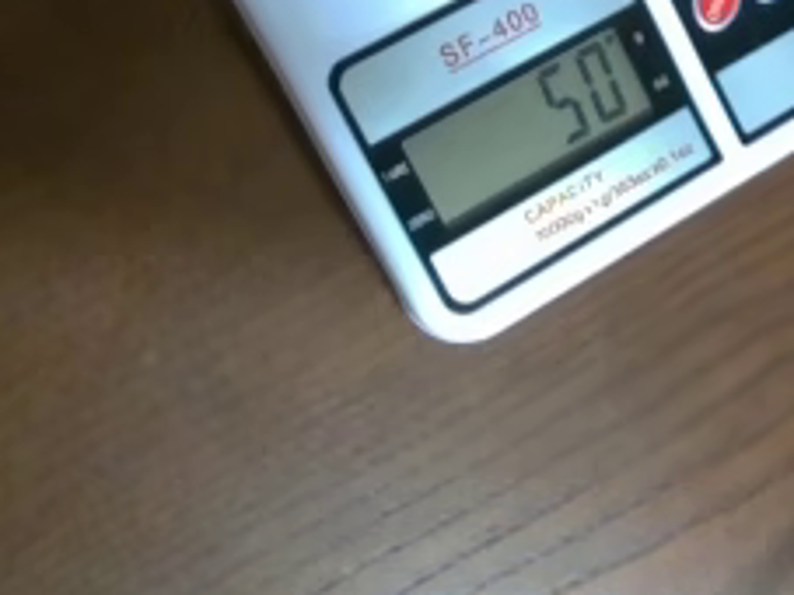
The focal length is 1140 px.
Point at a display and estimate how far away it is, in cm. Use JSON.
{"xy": [575, 103], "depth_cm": 23.1}
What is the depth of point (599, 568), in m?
0.239
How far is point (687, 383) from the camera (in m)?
0.249
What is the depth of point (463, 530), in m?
0.234
